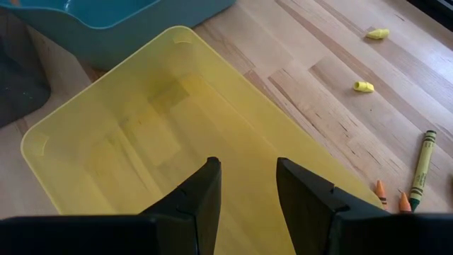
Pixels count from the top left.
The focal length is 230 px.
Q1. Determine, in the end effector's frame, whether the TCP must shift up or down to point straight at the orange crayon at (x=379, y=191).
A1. down

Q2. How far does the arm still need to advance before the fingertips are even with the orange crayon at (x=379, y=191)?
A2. 3.8 in

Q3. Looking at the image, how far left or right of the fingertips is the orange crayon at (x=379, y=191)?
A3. right by 5.5 in

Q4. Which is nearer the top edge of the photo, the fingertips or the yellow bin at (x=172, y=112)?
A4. the yellow bin at (x=172, y=112)

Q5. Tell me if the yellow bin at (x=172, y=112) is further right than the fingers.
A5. no

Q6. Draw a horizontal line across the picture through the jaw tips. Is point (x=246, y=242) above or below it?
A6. below

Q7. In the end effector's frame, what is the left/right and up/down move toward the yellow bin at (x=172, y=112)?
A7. left by 3.1 in, down by 0.9 in

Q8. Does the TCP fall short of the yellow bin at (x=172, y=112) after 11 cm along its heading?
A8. yes

